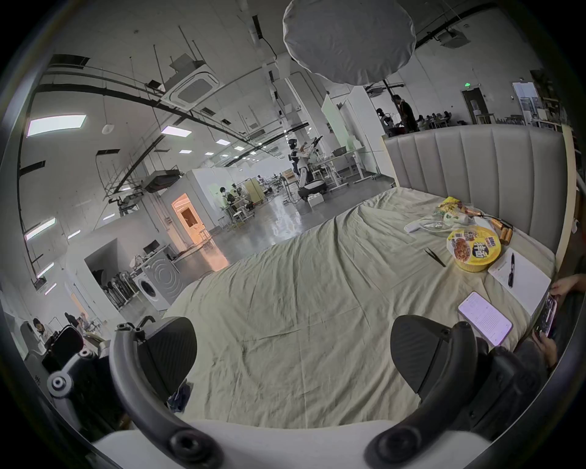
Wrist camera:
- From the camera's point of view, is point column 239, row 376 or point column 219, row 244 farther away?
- Point column 219, row 244.
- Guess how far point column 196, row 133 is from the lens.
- About 5.62 m.
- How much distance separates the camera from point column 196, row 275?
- About 3.27 m.
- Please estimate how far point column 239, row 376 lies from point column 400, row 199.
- About 1.14 m.
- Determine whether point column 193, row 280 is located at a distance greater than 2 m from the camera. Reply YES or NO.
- YES.
